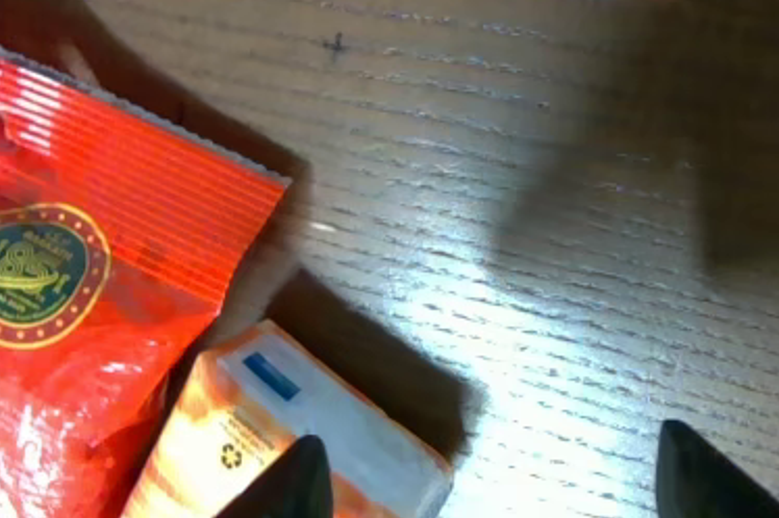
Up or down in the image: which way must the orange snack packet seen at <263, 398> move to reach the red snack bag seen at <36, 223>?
up
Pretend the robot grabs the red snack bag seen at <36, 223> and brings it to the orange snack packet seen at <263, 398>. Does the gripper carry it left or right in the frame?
right
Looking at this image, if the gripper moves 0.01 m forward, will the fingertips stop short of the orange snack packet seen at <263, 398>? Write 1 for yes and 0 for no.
1
